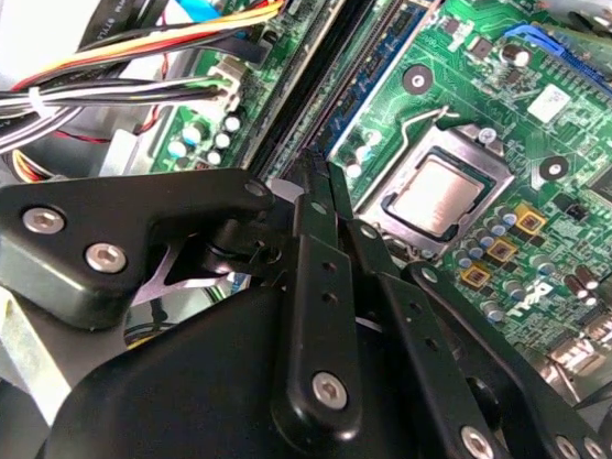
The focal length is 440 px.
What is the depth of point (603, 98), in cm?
17.4
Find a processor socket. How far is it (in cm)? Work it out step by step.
Position in the image: (433, 193)
Edge pixels: (393, 236), (476, 142)
Size in pixels = sqrt((476 - 393)^2 + (236 - 142)^2) = 125 px
Actual size ≈ 5.6 cm
Depth = focal length * actual size / size in pixels = 440 * 5.6 / 125 = 19.7 cm
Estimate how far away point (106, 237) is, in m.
0.079
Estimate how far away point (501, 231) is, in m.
0.199
